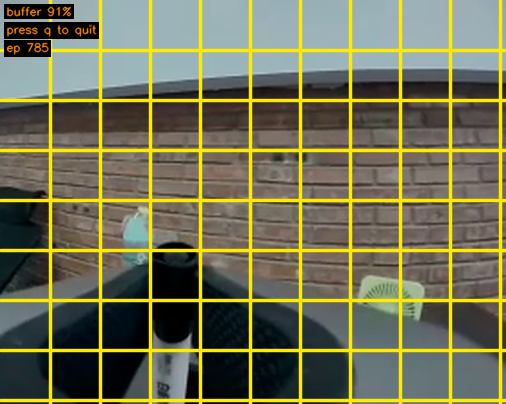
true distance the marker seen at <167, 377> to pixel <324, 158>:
820 millimeters
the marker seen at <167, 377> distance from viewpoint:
120 millimeters
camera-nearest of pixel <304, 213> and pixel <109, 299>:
Pixel <109, 299>
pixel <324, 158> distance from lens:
868 millimeters
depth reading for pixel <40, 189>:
1015 millimeters
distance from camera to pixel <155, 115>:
938 millimeters
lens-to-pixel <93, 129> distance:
974 millimeters
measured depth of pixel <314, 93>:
866 millimeters
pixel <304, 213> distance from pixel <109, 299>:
822 millimeters
